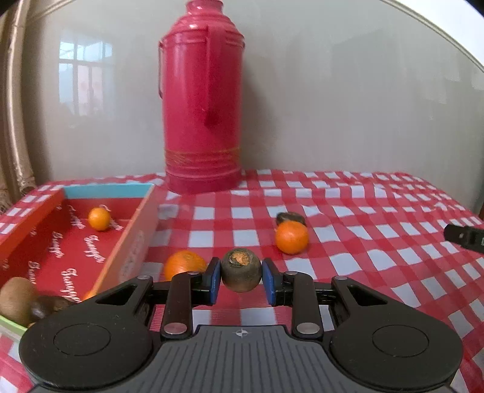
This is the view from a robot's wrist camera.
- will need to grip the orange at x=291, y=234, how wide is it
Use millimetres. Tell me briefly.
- Width-wise, the orange at x=291, y=234 comes in at 37 mm.
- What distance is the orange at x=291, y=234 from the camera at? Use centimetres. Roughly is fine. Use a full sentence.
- Measured from the camera, the orange at x=291, y=234 is 24 cm away.
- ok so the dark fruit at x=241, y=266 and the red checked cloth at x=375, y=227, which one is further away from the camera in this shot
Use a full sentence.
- Between the red checked cloth at x=375, y=227 and the dark fruit at x=241, y=266, the one that lies farther from the camera is the red checked cloth.
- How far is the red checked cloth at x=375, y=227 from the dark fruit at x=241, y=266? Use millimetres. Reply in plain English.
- Straight-line distance, the red checked cloth at x=375, y=227 to the dark fruit at x=241, y=266: 274 mm.
